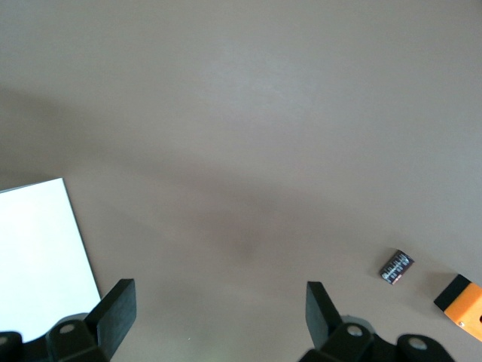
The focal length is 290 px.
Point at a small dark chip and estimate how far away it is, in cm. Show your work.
Pixel: (401, 262)
Edge pixels: (385, 279), (406, 255)
Span in pixels = sqrt((406 - 385)^2 + (279 - 255)^2) = 32 px
Actual span: about 5.8 cm
Depth = focal length * actual span / span in pixels = 290 * 5.8 / 32 = 52.6 cm
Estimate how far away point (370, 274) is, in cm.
56.3
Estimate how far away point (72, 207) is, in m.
0.54
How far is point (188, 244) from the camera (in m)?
0.56
